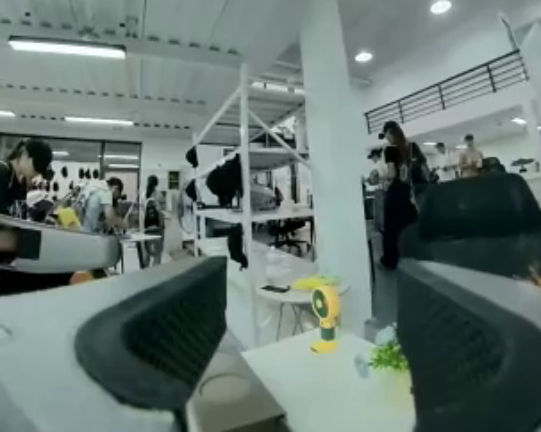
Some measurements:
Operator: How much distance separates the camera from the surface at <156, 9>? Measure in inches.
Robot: 76.8 in
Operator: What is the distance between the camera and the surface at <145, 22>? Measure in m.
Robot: 2.136 m
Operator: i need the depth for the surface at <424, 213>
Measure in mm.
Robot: 762 mm
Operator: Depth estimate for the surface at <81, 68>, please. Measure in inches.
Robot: 116.3 in
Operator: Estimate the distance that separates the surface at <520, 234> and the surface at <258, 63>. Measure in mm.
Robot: 2791 mm
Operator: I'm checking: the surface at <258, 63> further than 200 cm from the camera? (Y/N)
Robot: Y
